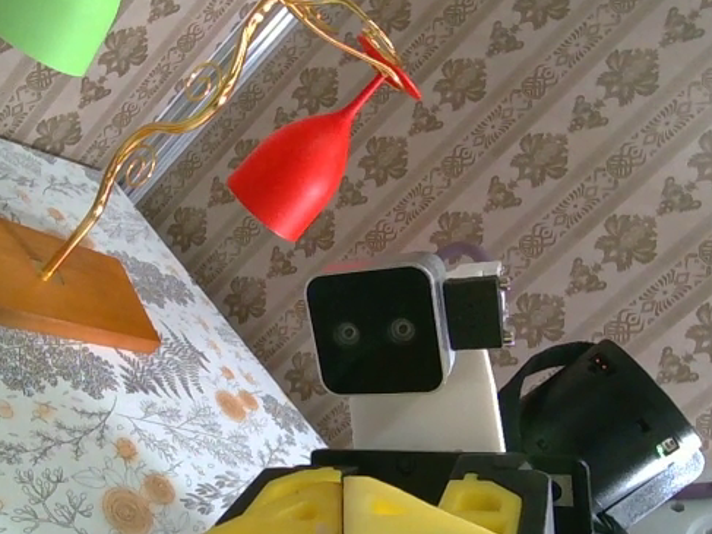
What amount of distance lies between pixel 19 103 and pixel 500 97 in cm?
57.5

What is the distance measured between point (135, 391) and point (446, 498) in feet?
1.320

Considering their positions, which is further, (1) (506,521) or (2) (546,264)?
(2) (546,264)

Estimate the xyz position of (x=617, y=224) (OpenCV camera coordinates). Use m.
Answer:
(0.310, -0.049, 0.689)

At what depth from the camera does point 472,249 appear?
0.719 meters

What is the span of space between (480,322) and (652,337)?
58.5cm

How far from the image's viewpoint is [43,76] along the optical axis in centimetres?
64.0

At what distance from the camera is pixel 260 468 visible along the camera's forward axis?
54.0 cm

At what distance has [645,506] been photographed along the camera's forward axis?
24.5 centimetres

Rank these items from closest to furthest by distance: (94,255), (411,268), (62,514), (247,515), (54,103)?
(247,515), (411,268), (62,514), (94,255), (54,103)

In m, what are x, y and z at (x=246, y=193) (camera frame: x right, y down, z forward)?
(-0.094, -0.062, 0.488)

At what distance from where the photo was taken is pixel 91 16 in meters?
0.399

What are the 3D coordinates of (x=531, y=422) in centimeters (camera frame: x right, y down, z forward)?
(7.4, 6.5, 23.9)

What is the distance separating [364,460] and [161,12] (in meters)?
0.674

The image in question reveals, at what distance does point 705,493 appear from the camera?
0.283 meters

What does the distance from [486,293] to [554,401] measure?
0.307 ft

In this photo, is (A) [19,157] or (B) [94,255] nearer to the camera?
(B) [94,255]

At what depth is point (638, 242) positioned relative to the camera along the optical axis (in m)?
0.681

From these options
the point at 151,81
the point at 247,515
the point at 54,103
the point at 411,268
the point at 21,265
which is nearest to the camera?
the point at 247,515

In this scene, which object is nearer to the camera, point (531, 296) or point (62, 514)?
point (62, 514)

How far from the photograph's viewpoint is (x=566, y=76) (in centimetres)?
72.0

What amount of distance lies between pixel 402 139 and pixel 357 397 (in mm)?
615

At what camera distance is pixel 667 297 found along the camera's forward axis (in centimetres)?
66.7
